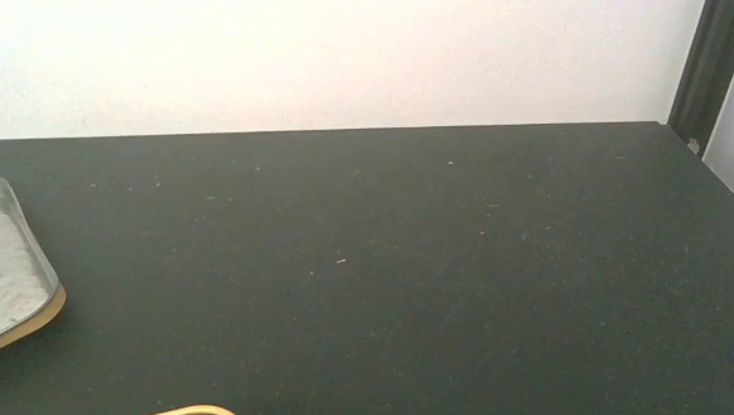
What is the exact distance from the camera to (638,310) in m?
0.28

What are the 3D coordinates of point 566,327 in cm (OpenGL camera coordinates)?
(10.4, -6.2, -27.4)

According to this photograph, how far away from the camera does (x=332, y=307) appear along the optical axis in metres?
0.30

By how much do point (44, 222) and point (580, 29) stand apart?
43.1 centimetres

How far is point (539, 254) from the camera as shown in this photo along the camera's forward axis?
32.5cm

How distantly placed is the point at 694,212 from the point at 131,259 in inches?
14.41

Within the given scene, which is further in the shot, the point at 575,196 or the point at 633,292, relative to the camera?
the point at 575,196

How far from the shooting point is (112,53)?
18.52 inches

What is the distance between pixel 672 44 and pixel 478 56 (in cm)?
17.1

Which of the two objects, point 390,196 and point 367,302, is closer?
point 367,302

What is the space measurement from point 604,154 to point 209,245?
1.002ft

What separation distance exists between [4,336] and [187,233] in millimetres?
113

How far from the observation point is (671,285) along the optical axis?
0.30 meters

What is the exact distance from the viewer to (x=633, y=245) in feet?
1.08

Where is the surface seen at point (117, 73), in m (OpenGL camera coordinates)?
(-0.208, 0.112, -0.479)

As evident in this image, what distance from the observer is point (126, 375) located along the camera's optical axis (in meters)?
0.26

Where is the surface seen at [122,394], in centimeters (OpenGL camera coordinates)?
(-11.1, -8.6, -25.4)

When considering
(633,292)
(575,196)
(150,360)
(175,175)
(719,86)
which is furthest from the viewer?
(719,86)

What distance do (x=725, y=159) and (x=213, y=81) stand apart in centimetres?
45.2

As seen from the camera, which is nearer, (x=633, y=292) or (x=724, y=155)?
(x=633, y=292)

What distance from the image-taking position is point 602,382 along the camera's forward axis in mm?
245

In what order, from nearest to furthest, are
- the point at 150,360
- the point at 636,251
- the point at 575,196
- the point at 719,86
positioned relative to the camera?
the point at 150,360 → the point at 636,251 → the point at 575,196 → the point at 719,86

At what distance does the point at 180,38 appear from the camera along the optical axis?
46.2cm
